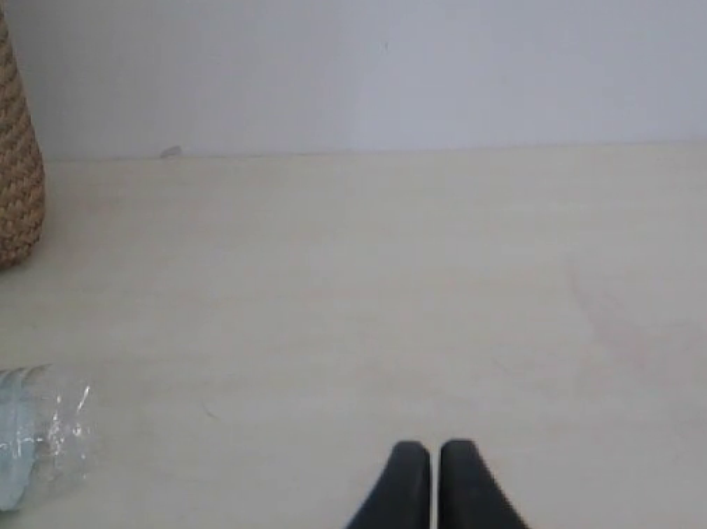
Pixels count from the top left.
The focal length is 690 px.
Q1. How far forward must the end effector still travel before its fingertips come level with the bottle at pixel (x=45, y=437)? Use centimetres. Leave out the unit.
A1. 21.5

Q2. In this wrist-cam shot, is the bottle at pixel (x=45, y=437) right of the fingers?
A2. Nope.

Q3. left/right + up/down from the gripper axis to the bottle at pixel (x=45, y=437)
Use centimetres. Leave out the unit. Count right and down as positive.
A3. -20.2, 11.8

